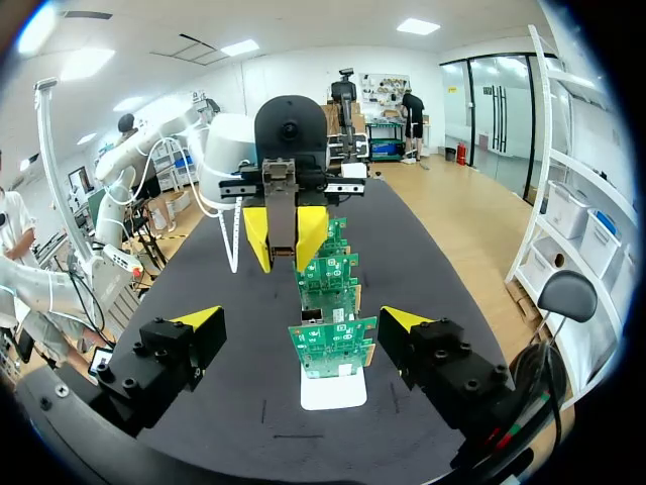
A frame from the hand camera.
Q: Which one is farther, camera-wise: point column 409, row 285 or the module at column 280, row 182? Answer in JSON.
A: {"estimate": "point column 409, row 285"}
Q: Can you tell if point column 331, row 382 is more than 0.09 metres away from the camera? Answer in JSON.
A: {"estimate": true}
